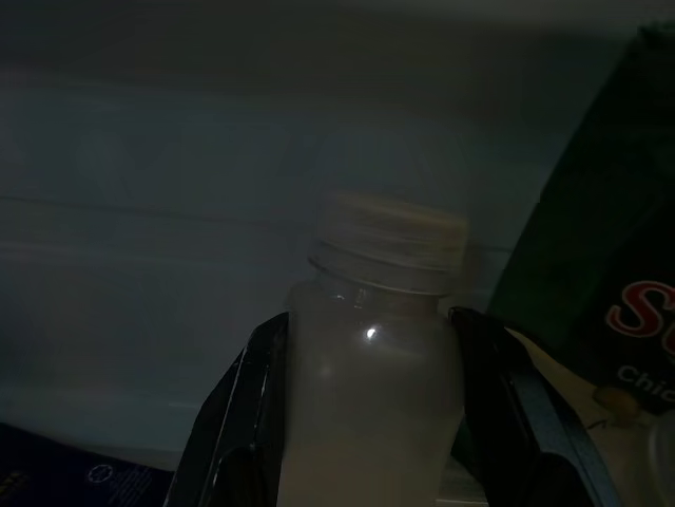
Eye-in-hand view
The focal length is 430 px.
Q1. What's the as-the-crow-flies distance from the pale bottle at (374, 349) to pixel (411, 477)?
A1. 0.029 m.

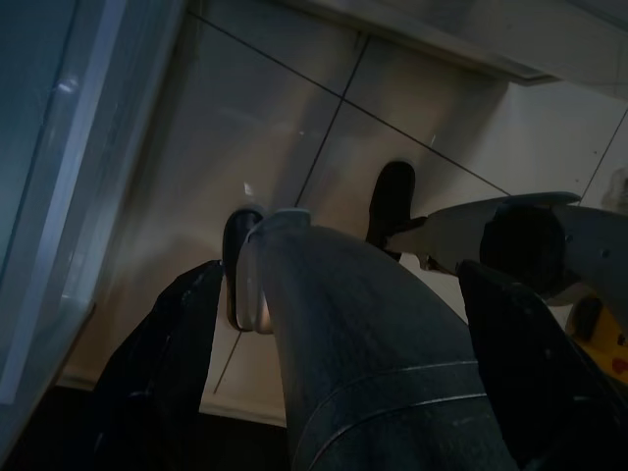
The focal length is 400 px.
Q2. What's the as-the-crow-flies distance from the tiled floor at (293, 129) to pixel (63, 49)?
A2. 0.361 m.

